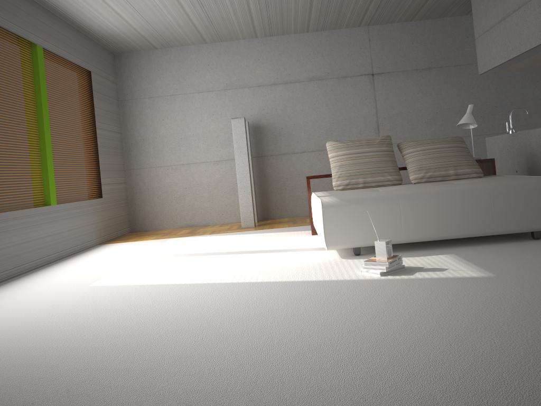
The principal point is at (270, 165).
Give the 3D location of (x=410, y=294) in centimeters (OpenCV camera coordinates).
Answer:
(83, 77, 278)

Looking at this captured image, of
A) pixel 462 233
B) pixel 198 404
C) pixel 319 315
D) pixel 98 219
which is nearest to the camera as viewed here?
pixel 198 404

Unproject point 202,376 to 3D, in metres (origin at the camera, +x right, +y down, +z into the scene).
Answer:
(-0.28, 0.86, 1.92)

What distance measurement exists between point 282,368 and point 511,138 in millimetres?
5475

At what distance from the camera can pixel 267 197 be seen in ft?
26.4

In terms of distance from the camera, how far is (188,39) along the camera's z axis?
7.82 m

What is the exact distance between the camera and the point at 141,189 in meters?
8.15

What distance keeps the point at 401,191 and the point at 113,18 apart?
15.2ft

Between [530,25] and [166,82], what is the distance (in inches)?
219

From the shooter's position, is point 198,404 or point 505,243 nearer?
point 198,404

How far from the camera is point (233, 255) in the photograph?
4746 mm

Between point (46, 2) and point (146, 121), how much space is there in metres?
2.78

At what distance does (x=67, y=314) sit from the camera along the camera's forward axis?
309 cm

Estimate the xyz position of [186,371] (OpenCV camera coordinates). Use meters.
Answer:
(-0.35, 0.87, 1.98)

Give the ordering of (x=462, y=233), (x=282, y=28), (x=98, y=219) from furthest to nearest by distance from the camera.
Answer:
1. (x=282, y=28)
2. (x=98, y=219)
3. (x=462, y=233)

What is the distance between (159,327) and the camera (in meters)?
2.62

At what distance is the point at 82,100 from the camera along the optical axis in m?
6.89

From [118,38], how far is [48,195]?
299 cm

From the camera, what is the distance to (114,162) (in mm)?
7698

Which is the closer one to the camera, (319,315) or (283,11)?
(319,315)

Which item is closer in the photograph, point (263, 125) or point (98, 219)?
point (98, 219)

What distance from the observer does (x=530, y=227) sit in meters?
3.97

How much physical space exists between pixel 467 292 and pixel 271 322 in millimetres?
1164
